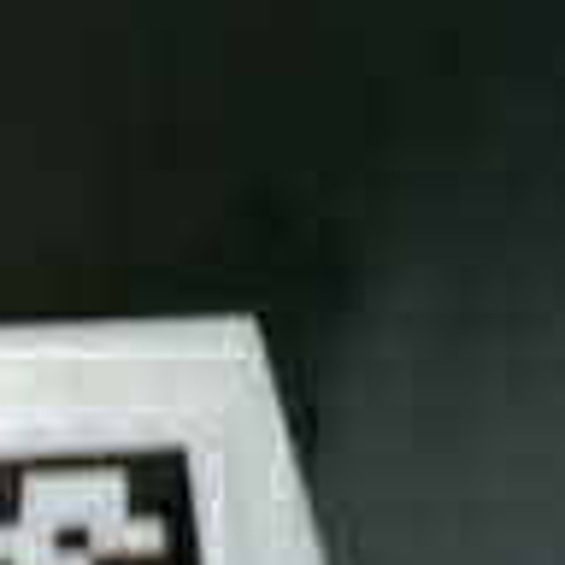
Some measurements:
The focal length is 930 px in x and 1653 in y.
### Roughly how far is the surface at (562, 550) from the surface at (562, 226) in the actual scene?
1: 4.6 centimeters
2: 2.1 centimeters
3: 21.9 centimeters
4: 10.1 centimeters
2: 2.1 centimeters

### How far is the surface at (285, 32) away from the surface at (361, 550)?
1: 4.8 centimeters
2: 3.4 centimeters
2: 3.4 centimeters

### distance from camera to the surface at (208, 55)?
1: 14.7 centimeters
2: 9.3 centimeters
3: 5.9 centimeters
4: 23.1 centimeters
2: 9.3 centimeters

### What's the camera depth reading for the surface at (361, 550)?
1: 10.6 centimeters
2: 5.1 centimeters
3: 3.5 centimeters
4: 7.3 centimeters
1: 10.6 centimeters

